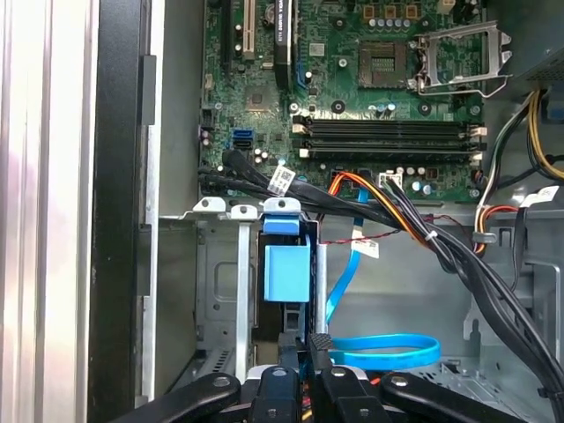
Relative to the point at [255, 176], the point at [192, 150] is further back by 4 centimetres.
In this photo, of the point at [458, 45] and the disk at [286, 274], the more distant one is the point at [458, 45].
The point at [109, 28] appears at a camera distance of 15 centimetres.
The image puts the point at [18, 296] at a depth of 33 centimetres.
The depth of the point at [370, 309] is 32 centimetres.
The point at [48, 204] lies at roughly 33 centimetres from the camera.
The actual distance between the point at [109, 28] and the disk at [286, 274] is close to 13 centimetres.
